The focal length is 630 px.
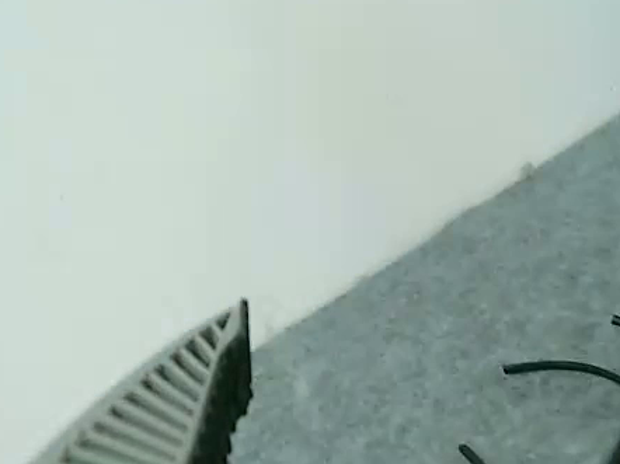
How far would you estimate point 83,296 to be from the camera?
0.463 m

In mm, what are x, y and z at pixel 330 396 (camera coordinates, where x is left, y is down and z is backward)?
(-12, 97, -380)

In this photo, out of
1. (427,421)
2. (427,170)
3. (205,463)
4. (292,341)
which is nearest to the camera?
(205,463)

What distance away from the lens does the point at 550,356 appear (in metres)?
0.333

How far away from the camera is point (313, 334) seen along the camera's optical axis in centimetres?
44.2

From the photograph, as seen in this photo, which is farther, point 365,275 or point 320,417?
point 365,275

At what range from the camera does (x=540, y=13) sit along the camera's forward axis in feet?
1.688

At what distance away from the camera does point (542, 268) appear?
0.393 metres

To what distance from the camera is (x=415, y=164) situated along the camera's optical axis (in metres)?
0.528

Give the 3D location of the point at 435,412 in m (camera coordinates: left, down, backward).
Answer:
(-0.066, 0.094, -0.335)

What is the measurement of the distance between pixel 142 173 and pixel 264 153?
3.57 inches

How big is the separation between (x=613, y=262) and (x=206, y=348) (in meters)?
0.328

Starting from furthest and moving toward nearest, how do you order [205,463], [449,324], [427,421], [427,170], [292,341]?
[427,170] > [292,341] > [449,324] > [427,421] > [205,463]

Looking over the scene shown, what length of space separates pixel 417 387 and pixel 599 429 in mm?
98

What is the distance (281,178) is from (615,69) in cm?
31.3

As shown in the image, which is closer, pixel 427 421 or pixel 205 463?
pixel 205 463

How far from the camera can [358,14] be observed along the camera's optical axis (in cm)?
46.8

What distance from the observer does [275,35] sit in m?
0.453

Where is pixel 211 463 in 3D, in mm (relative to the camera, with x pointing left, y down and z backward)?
(14, 34, -94)

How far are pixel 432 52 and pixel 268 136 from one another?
148mm

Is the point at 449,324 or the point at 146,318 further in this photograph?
the point at 146,318

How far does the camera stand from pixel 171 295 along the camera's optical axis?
1.596ft

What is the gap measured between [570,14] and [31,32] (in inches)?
16.38
